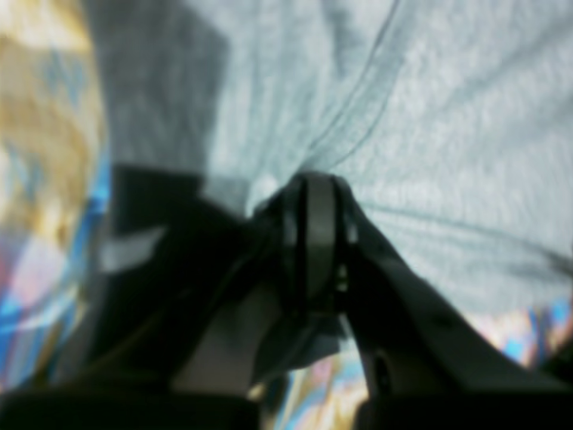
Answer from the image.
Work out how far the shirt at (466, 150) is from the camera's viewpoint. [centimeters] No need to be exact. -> 14 centimeters
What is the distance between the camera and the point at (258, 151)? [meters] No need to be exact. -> 0.12 meters
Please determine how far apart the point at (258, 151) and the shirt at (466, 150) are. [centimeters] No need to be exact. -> 10 centimeters
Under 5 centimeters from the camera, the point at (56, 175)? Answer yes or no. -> No
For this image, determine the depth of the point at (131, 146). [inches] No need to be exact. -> 4 inches
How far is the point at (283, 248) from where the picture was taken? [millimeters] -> 94 millimeters
